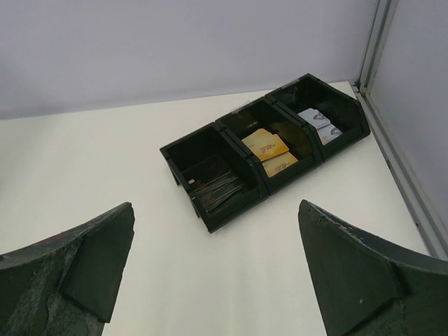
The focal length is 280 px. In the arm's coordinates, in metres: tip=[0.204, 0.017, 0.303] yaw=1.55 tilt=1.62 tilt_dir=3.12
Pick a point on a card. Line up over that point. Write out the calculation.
Card: pixel (276, 164)
Where the gripper would land: (254, 333)
Error right in the image ≈ 0.065 m
Error up in the image ≈ 0.283 m
Image right, in the arm's axes = (cos(yaw), sin(yaw)) = (cos(1.55), sin(1.55)) = (0.021, 1.000)
Image up, in the arm's axes = (-sin(yaw), cos(yaw)) = (-1.000, 0.021)
Move = error right · image right + error up · image up = 0.065 · (0.021, 1.000) + 0.283 · (-1.000, 0.021) = (-0.282, 0.071) m
Goal = tip + move = (0.204, 0.017) + (-0.282, 0.071) = (-0.078, 0.088) m
Distance to move = √((-0.282)² + 0.071²) = 0.291 m
Lined up already (within 0.02 m)? 0.291 ≥ 0.02, so no
